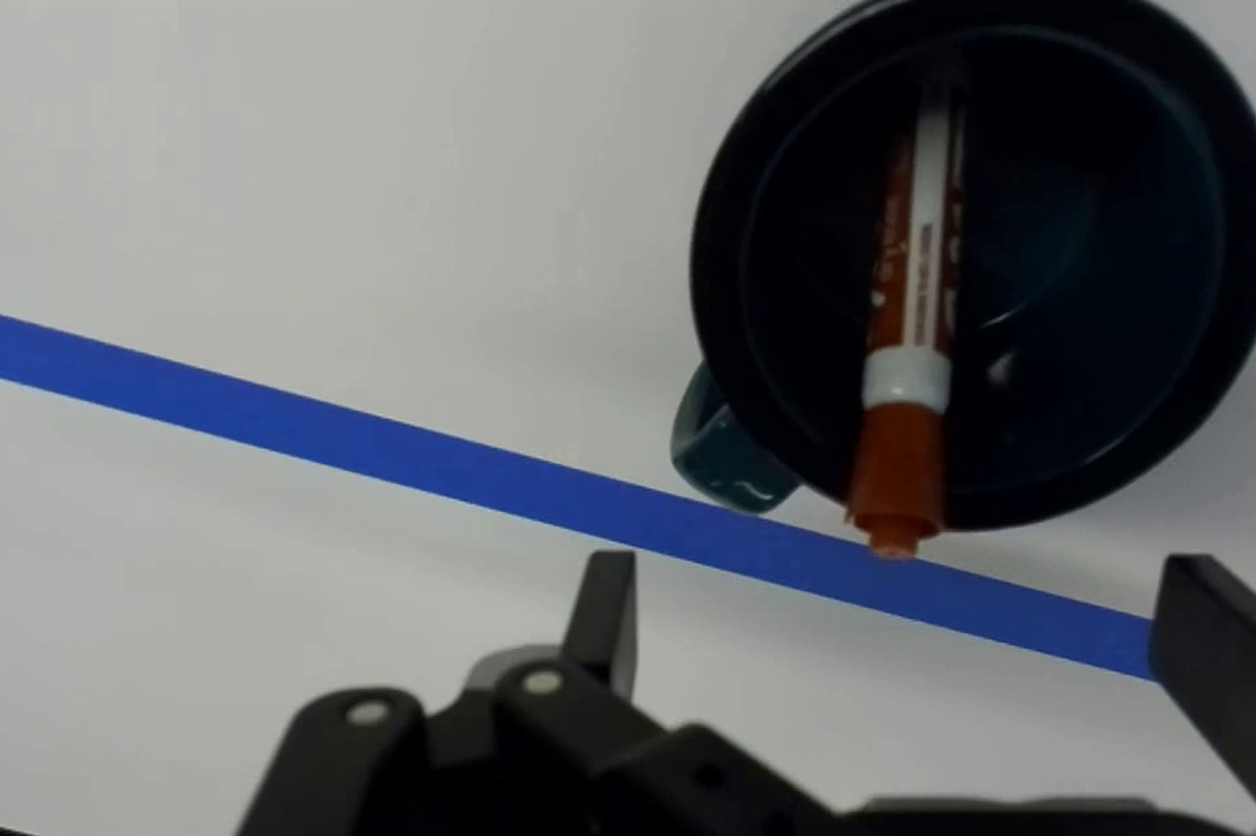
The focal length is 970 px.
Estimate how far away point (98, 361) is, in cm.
30.8
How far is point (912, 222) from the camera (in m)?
0.200
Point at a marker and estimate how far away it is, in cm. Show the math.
Position in the image: (909, 330)
Edge pixels: (868, 324), (952, 328)
Apparent span = √((952 - 868)² + (328 - 324)²) = 84 px
True span ≈ 1.7 cm
Distance = focal length × true span / apparent span = 970 × 1.7 / 84 = 19.6 cm
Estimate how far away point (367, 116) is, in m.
0.261
